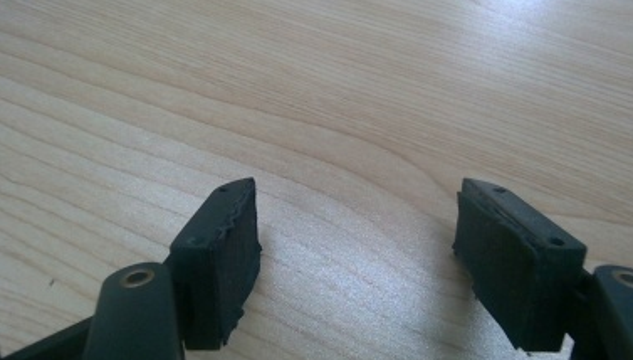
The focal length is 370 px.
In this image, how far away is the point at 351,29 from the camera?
161 mm

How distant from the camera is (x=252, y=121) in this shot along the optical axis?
135 mm

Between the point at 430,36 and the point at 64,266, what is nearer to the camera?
the point at 64,266

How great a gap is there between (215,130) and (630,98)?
6.23 inches

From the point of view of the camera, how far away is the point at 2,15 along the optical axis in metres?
0.171

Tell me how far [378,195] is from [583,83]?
9.9 cm

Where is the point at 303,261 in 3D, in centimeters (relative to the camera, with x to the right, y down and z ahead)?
(-0.4, 2.4, 10.8)

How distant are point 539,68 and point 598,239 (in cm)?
7.4

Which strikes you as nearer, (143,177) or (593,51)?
(143,177)

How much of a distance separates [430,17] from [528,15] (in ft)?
0.147

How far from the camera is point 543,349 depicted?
0.066 meters

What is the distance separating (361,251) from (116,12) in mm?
157

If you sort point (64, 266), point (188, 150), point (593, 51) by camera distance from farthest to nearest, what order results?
point (593, 51) → point (188, 150) → point (64, 266)

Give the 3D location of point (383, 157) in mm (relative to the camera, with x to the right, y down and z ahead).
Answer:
(23, -8, 126)

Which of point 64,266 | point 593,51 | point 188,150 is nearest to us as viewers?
point 64,266

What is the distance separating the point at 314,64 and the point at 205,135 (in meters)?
0.053

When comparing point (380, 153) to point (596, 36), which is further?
point (596, 36)

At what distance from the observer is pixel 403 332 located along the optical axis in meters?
0.098

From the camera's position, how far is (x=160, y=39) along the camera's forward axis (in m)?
0.160

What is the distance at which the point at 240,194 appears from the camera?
84 millimetres

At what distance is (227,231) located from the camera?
71 millimetres

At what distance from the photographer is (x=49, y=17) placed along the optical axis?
170 millimetres

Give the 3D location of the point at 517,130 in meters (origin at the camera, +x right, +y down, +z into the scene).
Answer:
(0.073, -0.018, 0.130)
